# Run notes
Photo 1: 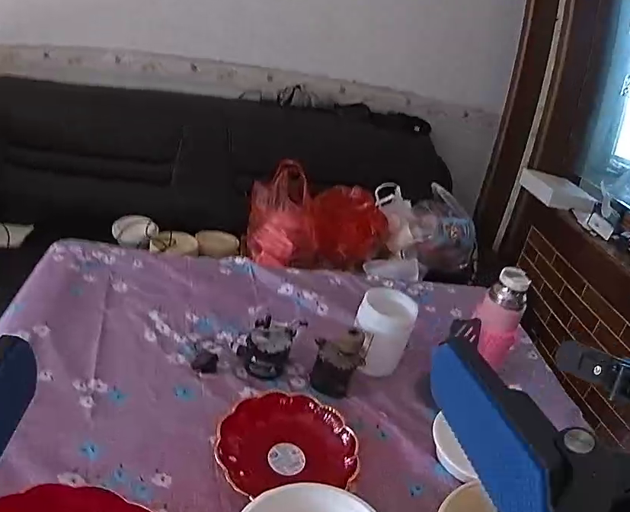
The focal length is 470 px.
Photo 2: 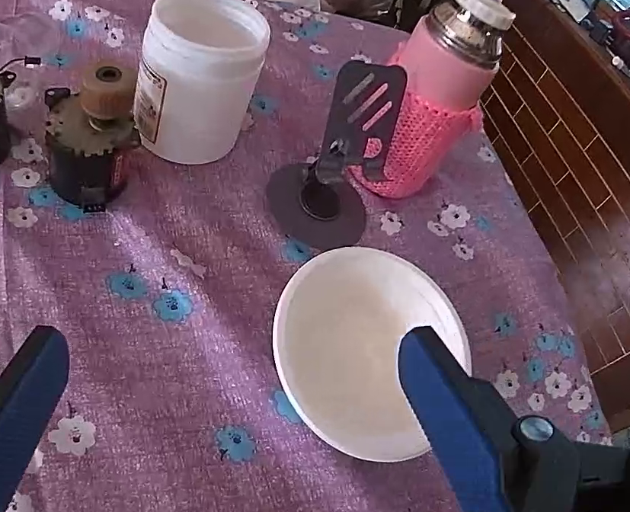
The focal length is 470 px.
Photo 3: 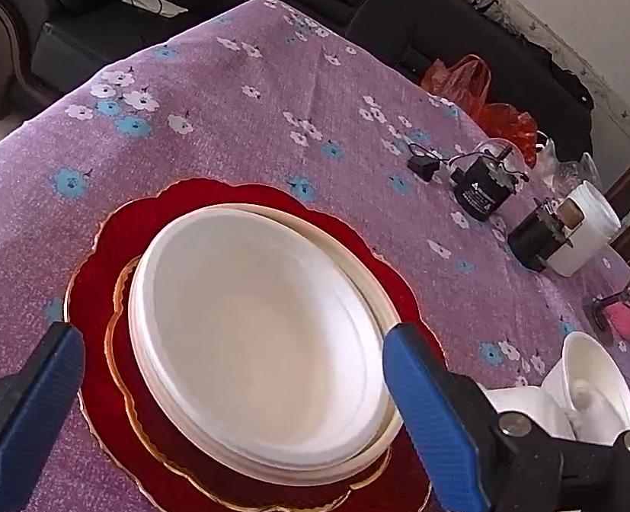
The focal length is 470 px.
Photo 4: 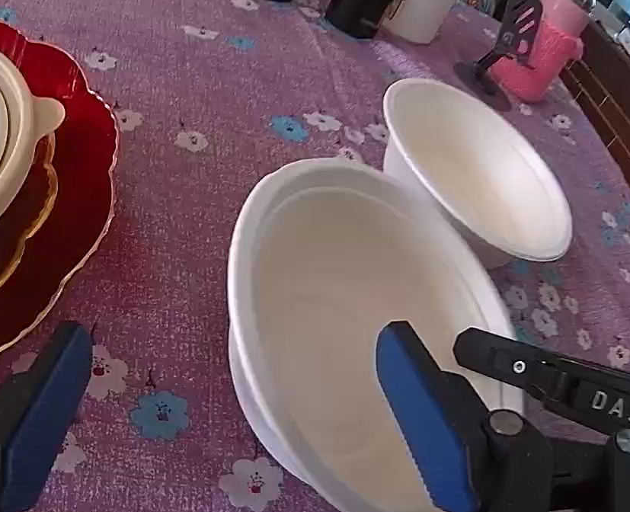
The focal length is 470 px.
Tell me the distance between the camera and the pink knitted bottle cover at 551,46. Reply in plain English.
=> Around 0.46 m.
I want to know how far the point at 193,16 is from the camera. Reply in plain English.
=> 0.34 m from the camera.
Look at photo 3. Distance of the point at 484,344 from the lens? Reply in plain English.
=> 0.39 m.
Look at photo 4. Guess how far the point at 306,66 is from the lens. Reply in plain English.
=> Close to 0.35 m.
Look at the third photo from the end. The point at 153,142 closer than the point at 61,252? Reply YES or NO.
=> NO.
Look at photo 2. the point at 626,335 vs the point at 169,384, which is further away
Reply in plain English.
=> The more distant is the point at 626,335.
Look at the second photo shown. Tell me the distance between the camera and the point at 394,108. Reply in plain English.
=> About 0.31 m from the camera.
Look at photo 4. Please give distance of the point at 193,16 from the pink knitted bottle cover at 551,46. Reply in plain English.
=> I get 0.41 m.
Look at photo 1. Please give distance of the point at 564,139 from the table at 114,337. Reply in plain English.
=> Best guess: 1.62 m.
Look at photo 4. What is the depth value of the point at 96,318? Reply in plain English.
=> 0.18 m, roughly.
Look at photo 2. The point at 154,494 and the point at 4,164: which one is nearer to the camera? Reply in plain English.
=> The closer one is the point at 154,494.
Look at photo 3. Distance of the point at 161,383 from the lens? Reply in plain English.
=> Estimated at 0.16 m.
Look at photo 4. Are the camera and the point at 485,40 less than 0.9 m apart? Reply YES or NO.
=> YES.
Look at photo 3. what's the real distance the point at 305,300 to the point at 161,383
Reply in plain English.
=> It's about 0.11 m.
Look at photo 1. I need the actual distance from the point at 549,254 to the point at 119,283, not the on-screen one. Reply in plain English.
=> About 1.34 m.
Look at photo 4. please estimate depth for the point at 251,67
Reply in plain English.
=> I'd say 0.32 m.
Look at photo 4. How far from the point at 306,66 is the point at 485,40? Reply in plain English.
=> It comes to 0.42 m.
